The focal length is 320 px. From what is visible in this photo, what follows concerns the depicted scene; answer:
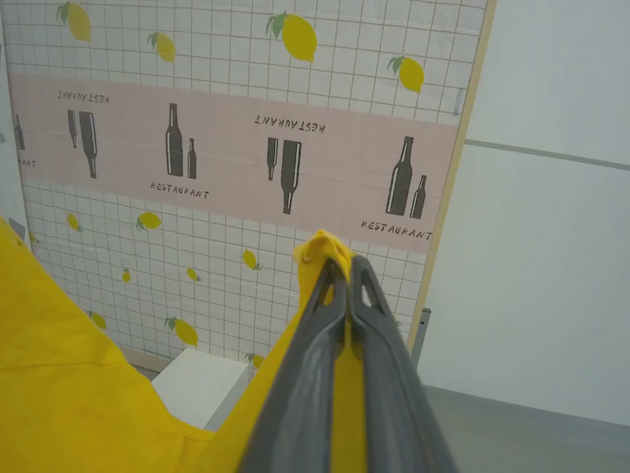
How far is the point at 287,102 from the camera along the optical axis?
758 millimetres

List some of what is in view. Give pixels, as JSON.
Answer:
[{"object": "shirt", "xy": [8, 355]}]

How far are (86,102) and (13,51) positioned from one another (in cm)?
27.5

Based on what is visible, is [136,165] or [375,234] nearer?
[375,234]

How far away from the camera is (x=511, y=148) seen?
0.812 metres

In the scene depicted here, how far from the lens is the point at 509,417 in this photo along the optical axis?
40.76 inches

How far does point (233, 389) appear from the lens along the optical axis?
3.028 feet

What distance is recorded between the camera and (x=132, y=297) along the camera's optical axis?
1.062 metres

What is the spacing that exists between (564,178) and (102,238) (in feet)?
4.374

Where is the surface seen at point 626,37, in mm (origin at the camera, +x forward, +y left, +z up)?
(674, -730, 469)

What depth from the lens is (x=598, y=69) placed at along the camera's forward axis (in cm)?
70.9

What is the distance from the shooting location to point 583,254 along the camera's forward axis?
0.837 metres

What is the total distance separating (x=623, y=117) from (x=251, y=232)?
0.985 m

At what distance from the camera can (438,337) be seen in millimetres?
1023

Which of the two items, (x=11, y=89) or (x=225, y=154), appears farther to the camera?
(x=11, y=89)

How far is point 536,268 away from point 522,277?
0.148 ft

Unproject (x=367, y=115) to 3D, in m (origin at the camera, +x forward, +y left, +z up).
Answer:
(0.720, -0.119, 0.271)

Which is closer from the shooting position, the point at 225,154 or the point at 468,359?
the point at 225,154
